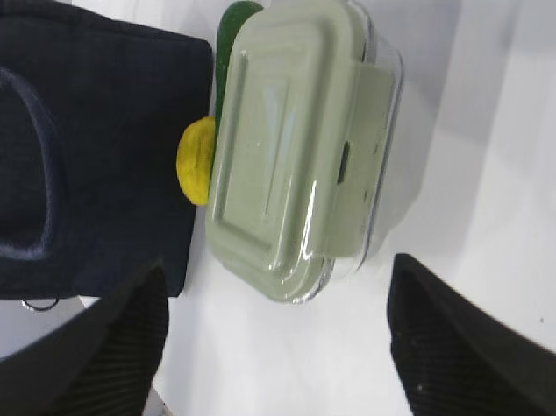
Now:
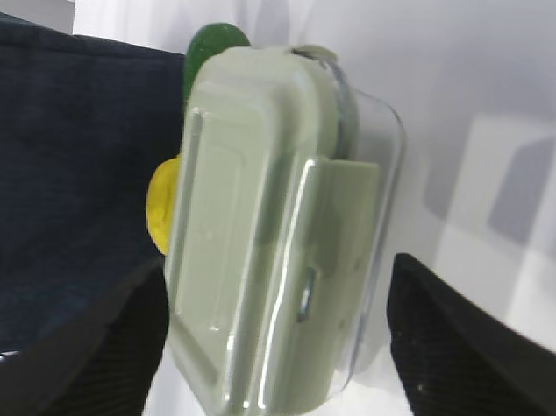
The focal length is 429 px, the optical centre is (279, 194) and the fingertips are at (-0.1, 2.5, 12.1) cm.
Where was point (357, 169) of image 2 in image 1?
[378, 71]
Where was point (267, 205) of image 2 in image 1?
[313, 102]
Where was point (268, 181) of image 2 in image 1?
[313, 86]
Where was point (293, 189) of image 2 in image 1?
[333, 88]
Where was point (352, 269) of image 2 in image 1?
[373, 151]
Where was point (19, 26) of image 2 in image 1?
[68, 6]
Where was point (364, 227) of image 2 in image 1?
[380, 120]
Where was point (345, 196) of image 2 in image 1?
[369, 91]
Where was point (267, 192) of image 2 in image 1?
[312, 93]
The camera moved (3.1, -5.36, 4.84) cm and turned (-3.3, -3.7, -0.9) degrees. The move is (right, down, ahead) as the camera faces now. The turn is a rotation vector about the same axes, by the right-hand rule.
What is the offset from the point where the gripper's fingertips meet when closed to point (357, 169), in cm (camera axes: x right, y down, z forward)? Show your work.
Match in image 1: (378, 71)
Lens distortion: small
With the camera's turn undone = (378, 71) rotated by (3.3, 3.7, 0.9) degrees = (412, 43)
Shift in y = 43 − 169 = -126 px
Pixels from centre = 43 − 194 = -151 px
Depth = (focal length × move down − pixels from centre × move ahead) ÷ shift = (429 × (-5.36) − (-151) × 4.84) ÷ (-126) = (-2299.44 − (-730.84)) ÷ (-126) = -1568.6 ÷ (-126) = 12.4 cm
Right of the camera = (x − centre x) × depth ÷ focal length = (357 − 279) × 12.4 ÷ 429 = 2.3 cm
Down from the camera = (y − centre y) × depth ÷ focal length = (169 − 194) × 12.4 ÷ 429 = -0.7 cm
Offset = (right, down, depth) − fingertips = (2.3, -0.7, 12.4) − (-0.1, 2.5, 12.1) = (2.4, -3.2, 0.3) cm
Is that point where the fingertips would close? no
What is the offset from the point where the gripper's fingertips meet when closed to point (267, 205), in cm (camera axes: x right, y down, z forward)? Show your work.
Match in image 1: (313, 102)
Lens distortion: small
With the camera's turn undone = (313, 102) rotated by (3.3, 3.7, 0.9) degrees = (343, 76)
Shift in y = 76 − 205 = -129 px
Pixels from centre = 76 − 194 = -118 px
Depth = (focal length × move down − pixels from centre × move ahead) ÷ shift = (429 × (-5.36) − (-118) × 4.84) ÷ (-129) = (-2299.44 − (-571.12)) ÷ (-129) = -1728.32 ÷ (-129) = 13.4 cm
Right of the camera = (x − centre x) × depth ÷ focal length = (267 − 279) × 13.4 ÷ 429 = -0.4 cm
Down from the camera = (y − centre y) × depth ÷ focal length = (205 − 194) × 13.4 ÷ 429 = 0.3 cm
Offset = (right, down, depth) − fingertips = (-0.4, 0.3, 13.4) − (-0.1, 2.5, 12.1) = (-0.3, -2.2, 1.3) cm
Is that point where the fingertips would close? no
